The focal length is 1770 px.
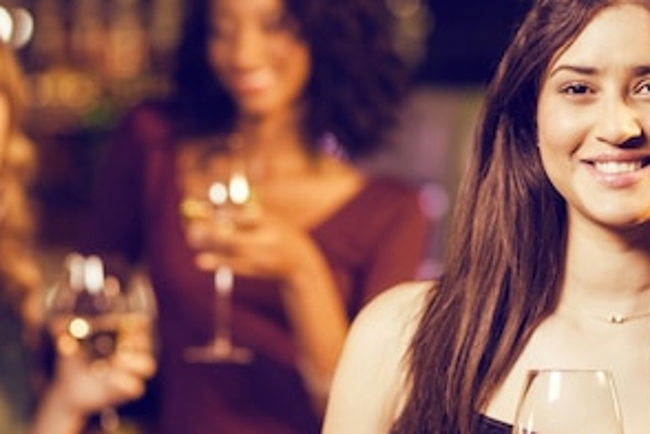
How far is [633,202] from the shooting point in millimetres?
1606

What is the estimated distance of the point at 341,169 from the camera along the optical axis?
99.7 inches

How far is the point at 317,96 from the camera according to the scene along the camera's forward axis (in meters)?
2.52

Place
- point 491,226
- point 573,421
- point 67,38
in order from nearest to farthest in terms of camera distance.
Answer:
1. point 573,421
2. point 491,226
3. point 67,38

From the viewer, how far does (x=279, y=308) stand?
246 cm

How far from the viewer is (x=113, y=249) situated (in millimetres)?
2723

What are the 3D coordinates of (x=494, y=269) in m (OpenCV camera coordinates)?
(0.16, 0.05, 1.72)

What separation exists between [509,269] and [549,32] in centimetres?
23

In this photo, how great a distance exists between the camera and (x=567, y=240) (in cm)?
172

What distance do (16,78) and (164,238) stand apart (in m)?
0.32

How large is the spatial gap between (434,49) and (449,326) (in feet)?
16.5

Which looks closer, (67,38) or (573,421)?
(573,421)

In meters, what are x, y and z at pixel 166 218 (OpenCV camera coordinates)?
(-0.23, 0.00, 2.56)

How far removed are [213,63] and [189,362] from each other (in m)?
0.44

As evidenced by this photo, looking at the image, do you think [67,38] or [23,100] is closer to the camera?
[23,100]

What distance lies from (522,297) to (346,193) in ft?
2.55

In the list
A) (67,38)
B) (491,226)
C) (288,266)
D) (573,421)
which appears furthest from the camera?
(67,38)

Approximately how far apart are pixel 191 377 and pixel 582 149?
1008mm

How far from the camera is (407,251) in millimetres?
2384

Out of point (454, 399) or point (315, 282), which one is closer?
point (454, 399)

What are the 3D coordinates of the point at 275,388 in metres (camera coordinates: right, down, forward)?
(-0.07, 0.24, 2.46)

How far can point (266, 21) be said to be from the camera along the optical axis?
8.15ft

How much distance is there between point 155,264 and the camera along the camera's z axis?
2580 millimetres
